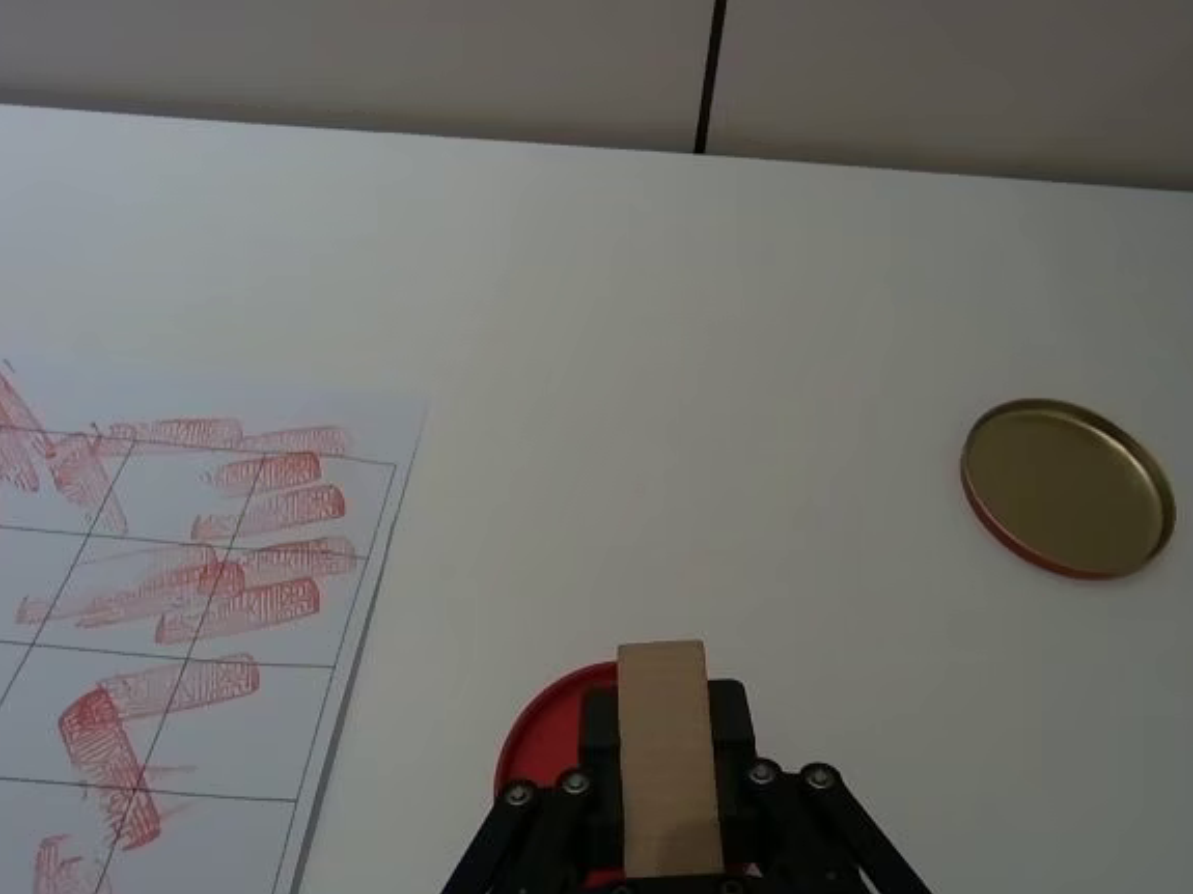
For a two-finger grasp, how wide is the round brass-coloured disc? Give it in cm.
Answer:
6.8 centimeters.
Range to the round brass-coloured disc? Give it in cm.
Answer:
26.2 centimeters.
